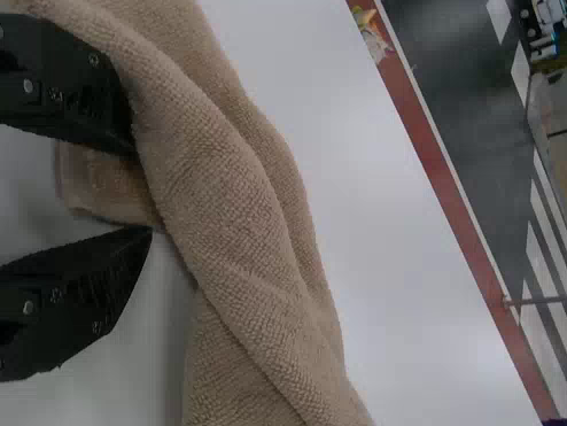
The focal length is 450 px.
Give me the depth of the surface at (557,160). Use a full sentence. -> The surface at (557,160) sits 6.59 metres from the camera.
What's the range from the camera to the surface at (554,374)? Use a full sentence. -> Judging by eye, the surface at (554,374) is 4.02 metres from the camera.
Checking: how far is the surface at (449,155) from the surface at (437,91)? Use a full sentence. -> The straight-line distance between the surface at (449,155) and the surface at (437,91) is 0.51 metres.
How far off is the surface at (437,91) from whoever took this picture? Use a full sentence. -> The distance between the lens and the surface at (437,91) is 3.21 metres.
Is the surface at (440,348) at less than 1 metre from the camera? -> Yes.
